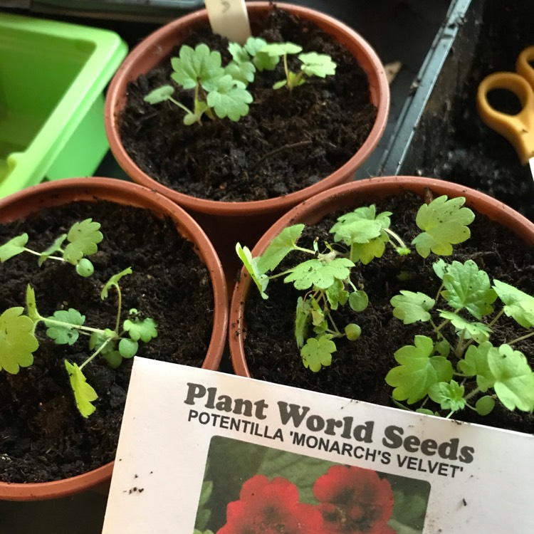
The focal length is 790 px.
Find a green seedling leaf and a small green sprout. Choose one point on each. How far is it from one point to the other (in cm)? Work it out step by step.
Green seedling leaf: pixel (319, 273), depth ≈ 21.9 cm
Small green sprout: pixel (340, 265), depth ≈ 21.9 cm
Difference across the image ≈ 0.6 cm
Depth difference = 21.9 − 21.9 = 0.0 cm
Straight-line distance = √(difference across the image² + depth difference²) = √(0.6² + 0.0²) = 0.6 cm
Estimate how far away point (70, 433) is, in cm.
23.5
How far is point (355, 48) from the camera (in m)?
0.307
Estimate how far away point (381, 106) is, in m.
0.286
